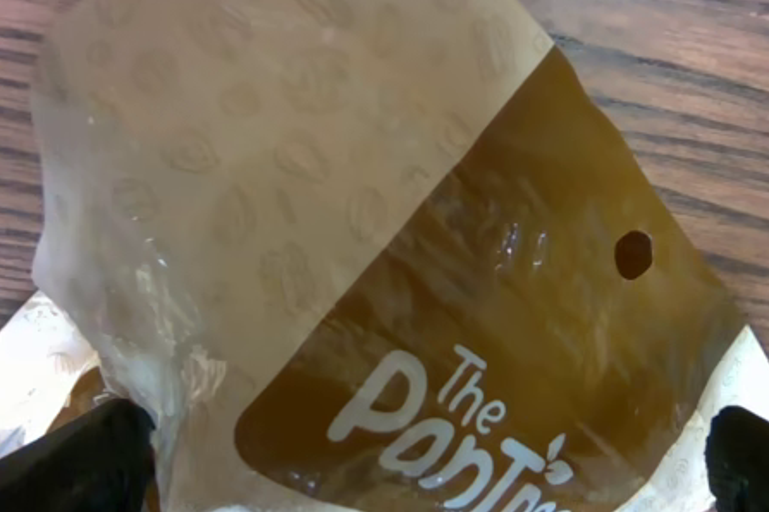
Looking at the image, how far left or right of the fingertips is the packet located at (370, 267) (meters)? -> Left by 0.010 m.
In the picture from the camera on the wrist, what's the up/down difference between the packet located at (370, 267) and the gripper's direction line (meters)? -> Up by 0.033 m.
